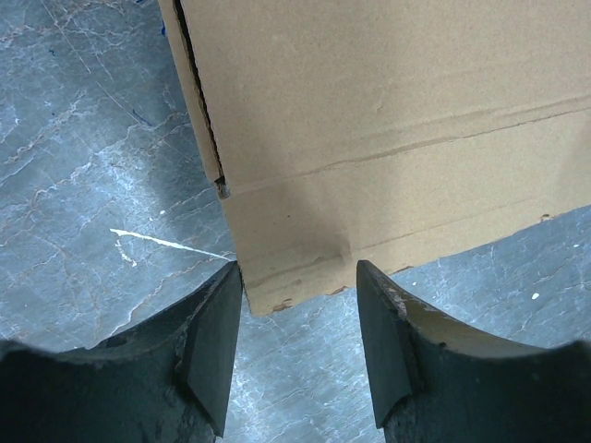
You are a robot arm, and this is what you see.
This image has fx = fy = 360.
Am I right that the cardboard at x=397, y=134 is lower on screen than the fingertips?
No
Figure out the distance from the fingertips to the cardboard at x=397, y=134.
Roughly 6.6 cm
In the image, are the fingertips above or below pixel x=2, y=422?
Above
